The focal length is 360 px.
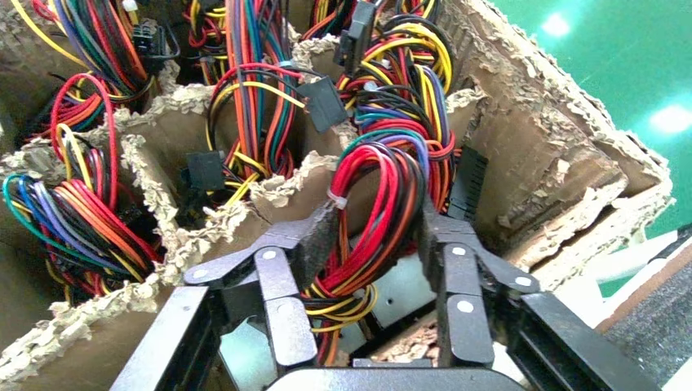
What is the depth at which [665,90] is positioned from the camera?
1402 millimetres

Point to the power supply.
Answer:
(400, 295)

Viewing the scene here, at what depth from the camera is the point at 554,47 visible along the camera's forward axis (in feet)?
4.872

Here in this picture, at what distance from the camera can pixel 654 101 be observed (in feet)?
4.511

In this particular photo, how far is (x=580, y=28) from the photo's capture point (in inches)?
60.73

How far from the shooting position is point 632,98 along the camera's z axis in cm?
137.8

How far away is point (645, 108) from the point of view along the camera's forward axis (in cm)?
135.7

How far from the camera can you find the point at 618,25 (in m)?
1.562
